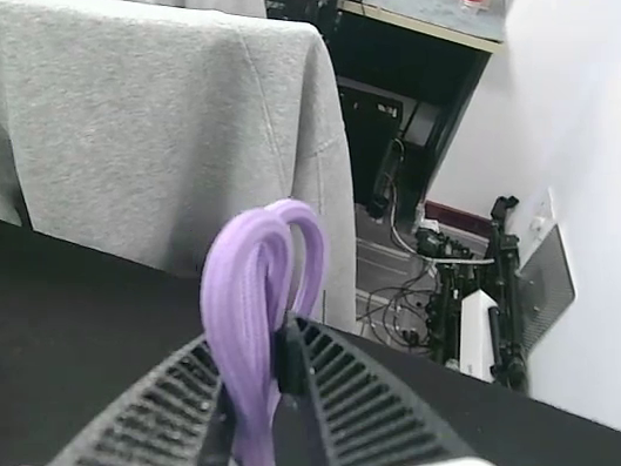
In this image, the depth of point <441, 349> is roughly 55 inches.
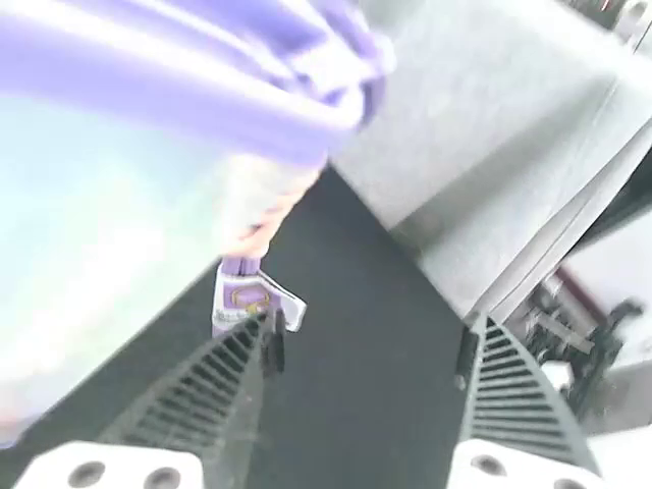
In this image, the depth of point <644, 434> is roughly 41 inches.
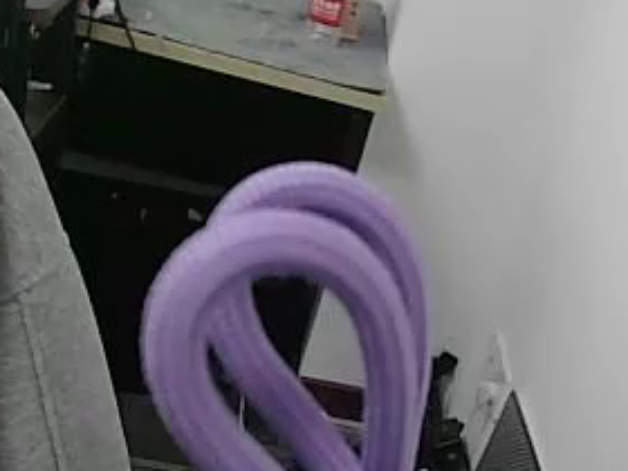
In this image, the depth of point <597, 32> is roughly 56 inches.
